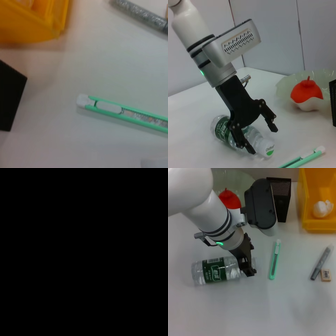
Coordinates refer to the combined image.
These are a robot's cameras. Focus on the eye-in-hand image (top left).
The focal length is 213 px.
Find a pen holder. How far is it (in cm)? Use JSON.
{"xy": [5, 95], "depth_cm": 23.7}
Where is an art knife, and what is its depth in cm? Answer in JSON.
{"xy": [136, 117], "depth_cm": 22.8}
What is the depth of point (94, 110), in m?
0.236
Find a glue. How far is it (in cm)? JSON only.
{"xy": [153, 19], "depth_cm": 25.7}
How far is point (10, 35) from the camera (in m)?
0.268
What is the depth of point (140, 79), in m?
0.249
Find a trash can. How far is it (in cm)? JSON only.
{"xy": [27, 17], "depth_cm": 21.5}
